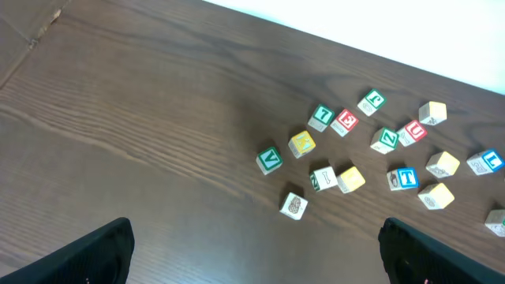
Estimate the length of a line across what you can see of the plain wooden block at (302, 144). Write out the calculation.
Actual size ≈ 3.4 cm
Edge pixels: (296, 135), (307, 153)
Size in pixels = sqrt((307 - 296)^2 + (153 - 135)^2) = 21 px
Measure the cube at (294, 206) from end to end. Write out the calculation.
Actual size ≈ 3.0 cm
Edge pixels: (284, 201), (303, 211)
Size in pixels = sqrt((303 - 284)^2 + (211 - 201)^2) = 21 px
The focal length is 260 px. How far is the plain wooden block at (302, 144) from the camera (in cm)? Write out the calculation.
Distance from the camera = focal length * actual size / size in pixels = 260 * 3.4 / 21 = 42.1 cm
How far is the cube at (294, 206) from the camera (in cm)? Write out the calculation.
Distance from the camera = focal length * actual size / size in pixels = 260 * 3.0 / 21 = 37.1 cm
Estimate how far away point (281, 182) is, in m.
0.416
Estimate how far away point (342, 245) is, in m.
0.392
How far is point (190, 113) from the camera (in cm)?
44.4
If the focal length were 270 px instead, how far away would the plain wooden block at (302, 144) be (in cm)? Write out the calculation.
Distance from the camera = focal length * actual size / size in pixels = 270 * 3.4 / 21 = 43.7 cm
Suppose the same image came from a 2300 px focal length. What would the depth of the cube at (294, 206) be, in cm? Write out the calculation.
Distance from the camera = focal length * actual size / size in pixels = 2300 * 3.0 / 21 = 328.6 cm
